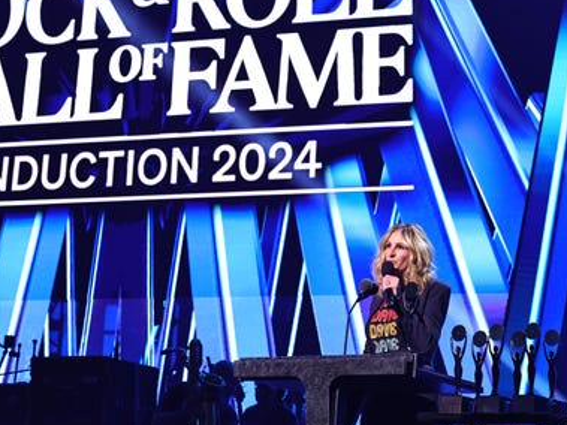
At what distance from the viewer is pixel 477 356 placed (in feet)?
12.2

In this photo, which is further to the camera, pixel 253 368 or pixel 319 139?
pixel 319 139

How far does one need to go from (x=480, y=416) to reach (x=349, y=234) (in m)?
3.19

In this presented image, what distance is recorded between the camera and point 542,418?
3.47 metres

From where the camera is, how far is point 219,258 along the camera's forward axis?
6.74 metres

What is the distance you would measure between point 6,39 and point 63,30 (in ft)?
1.24

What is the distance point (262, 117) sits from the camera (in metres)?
6.85

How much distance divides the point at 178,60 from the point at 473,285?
2202 mm

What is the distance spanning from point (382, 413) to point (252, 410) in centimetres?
297

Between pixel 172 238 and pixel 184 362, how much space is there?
861mm

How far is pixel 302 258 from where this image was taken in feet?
21.7

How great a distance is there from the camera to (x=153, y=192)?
6940 millimetres

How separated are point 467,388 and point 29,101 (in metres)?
4.44

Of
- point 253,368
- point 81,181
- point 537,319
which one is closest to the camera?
point 253,368

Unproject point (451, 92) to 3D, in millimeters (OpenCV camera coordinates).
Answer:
(905, -651, 6570)

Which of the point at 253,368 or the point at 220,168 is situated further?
the point at 220,168

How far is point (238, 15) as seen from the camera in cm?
708

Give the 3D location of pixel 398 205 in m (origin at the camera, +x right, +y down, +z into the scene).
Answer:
(0.61, -0.04, 6.50)

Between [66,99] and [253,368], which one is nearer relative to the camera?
[253,368]

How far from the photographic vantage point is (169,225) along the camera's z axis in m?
6.90

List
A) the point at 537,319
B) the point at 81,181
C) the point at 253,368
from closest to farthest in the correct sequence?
the point at 253,368
the point at 537,319
the point at 81,181

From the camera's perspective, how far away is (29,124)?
7.24 m

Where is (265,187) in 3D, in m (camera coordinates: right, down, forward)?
(-0.10, -0.14, 6.75)
